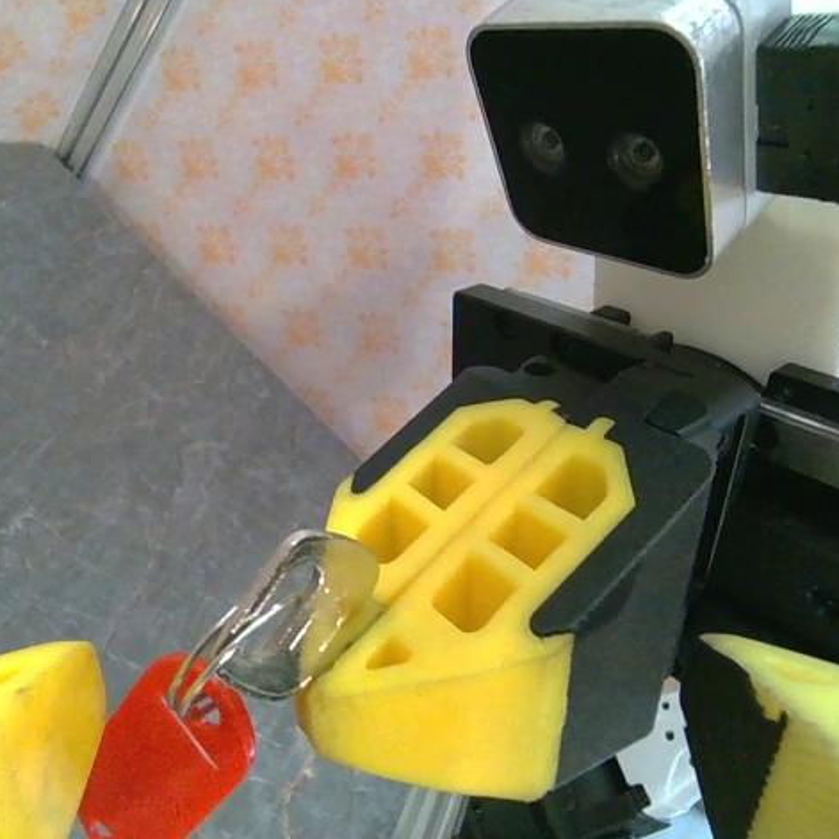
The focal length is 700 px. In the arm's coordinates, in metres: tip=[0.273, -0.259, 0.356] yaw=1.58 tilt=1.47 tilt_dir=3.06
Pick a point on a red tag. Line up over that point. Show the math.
Red tag: at (166, 768)
Where the gripper would land: (370, 688)
Gap right in the image: about -0.017 m
Gap up in the image: about -0.007 m
Image right, in the arm's axes = (cos(yaw), sin(yaw)) = (cos(1.58), sin(1.58)) = (-0.009, 1.000)
Image up, in the arm's axes = (-sin(yaw), cos(yaw)) = (-1.000, -0.009)
Move = gap right * image right + gap up * image up = -0.017 * (-0.009, 1.000) + (-0.007) * (-1.000, -0.009) = (0.007, -0.017) m
Goal = tip + move = (0.273, -0.259) + (0.007, -0.017) = (0.280, -0.276) m
Distance to move = sqrt(0.007^2 + (-0.017)^2) = 0.018 m
Lined up before moving (within 0.02 m)? 0.018 < 0.02, so yes
